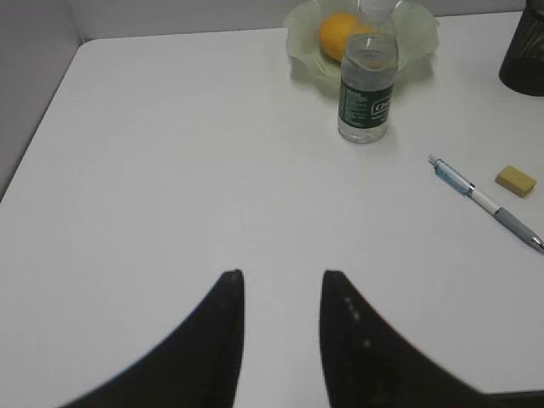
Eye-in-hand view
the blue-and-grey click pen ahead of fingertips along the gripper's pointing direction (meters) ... 0.334
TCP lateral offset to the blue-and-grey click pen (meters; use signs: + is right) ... 0.183
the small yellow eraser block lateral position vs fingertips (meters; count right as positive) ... 0.247
